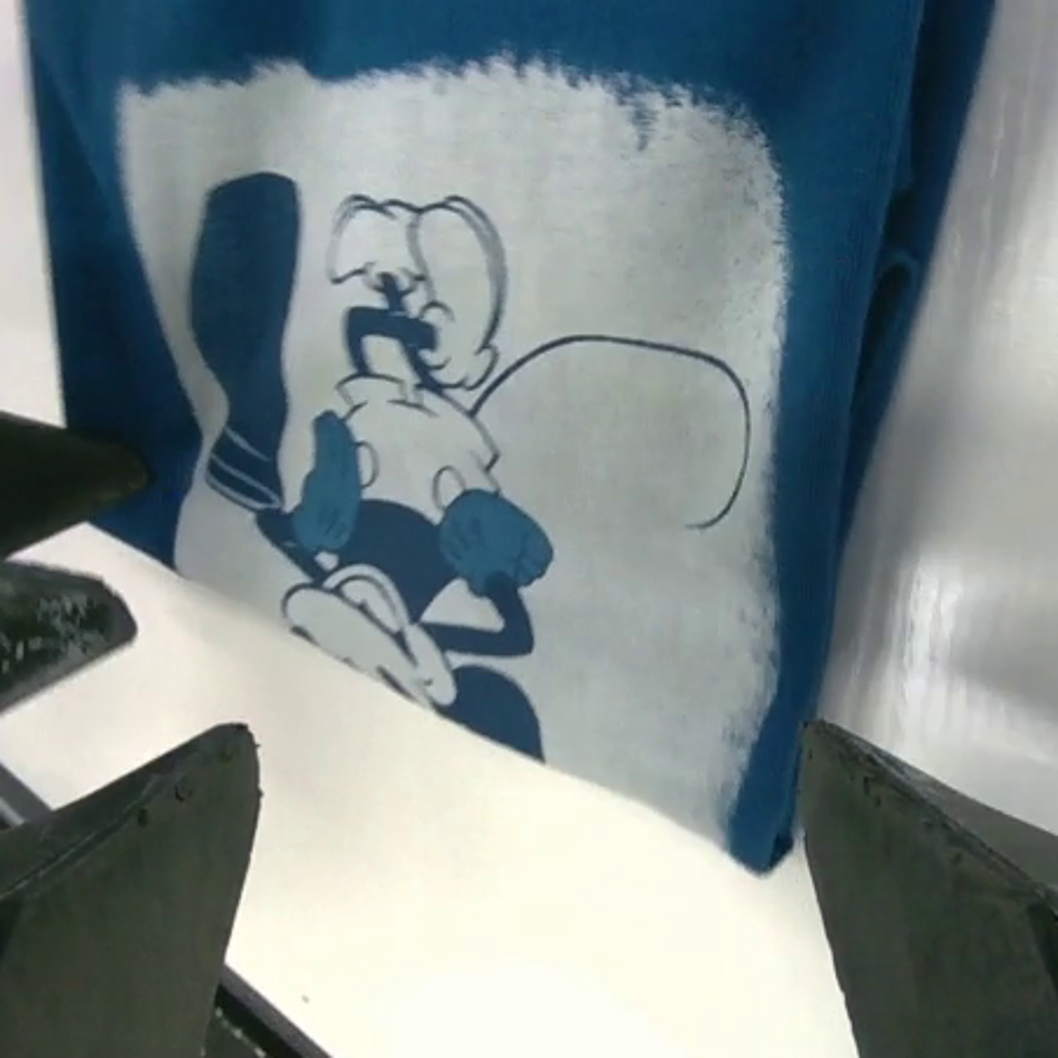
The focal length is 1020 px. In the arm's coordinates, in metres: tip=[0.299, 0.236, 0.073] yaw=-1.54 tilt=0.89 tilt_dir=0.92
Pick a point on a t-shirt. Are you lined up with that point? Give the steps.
T-shirt: pixel (464, 305)
Where the gripper would land if lowered vertically: (719, 662)
Gap right in the image ≈ -0.052 m
Gap up in the image ≈ 0.061 m
Image right, in the arm's axes = (cos(yaw), sin(yaw)) = (cos(-1.54), sin(-1.54)) = (0.031, -1.000)
Image up, in the arm's axes = (-sin(yaw), cos(yaw)) = (1.000, 0.031)
Move = gap right × image right + gap up × image up = -0.052 × (0.031, -1.000) + 0.061 × (1.000, 0.031) = (0.059, 0.054) m
New position = tip + move = (0.299, 0.236) + (0.059, 0.054) = (0.358, 0.290) m
Distance to move = √(0.059² + 0.054²) = 0.080 m
Lined up (within 0.02 m)? 0.080 ≥ 0.02, so no
